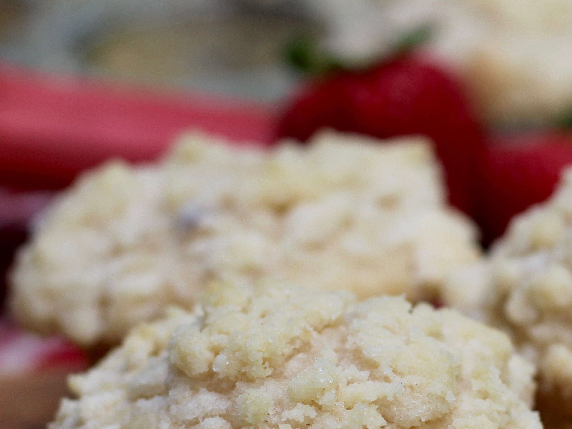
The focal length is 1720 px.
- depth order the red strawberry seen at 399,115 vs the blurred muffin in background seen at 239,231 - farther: The red strawberry
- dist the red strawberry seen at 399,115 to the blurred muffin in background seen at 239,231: 6.6 cm
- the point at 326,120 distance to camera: 34.3 cm
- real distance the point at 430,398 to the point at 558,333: 3.9 cm
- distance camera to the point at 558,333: 26.6 cm
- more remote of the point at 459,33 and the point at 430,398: The point at 459,33
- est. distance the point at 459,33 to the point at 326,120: 9.1 cm
